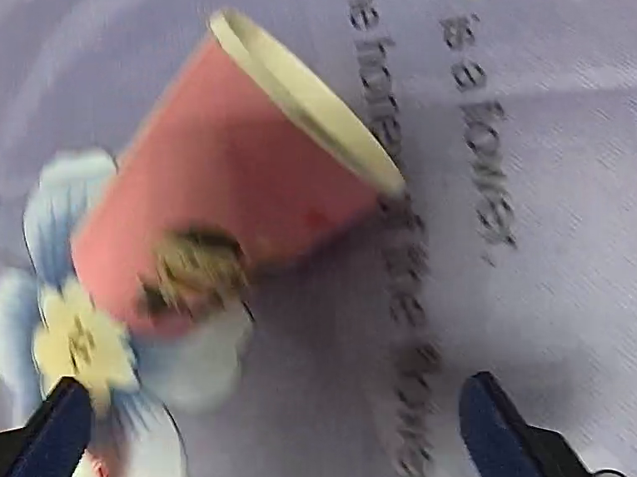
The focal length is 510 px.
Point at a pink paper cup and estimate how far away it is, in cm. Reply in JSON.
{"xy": [247, 165], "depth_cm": 11.7}
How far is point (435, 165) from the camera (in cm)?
15.5
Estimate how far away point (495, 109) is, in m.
0.149
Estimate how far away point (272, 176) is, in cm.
11.8
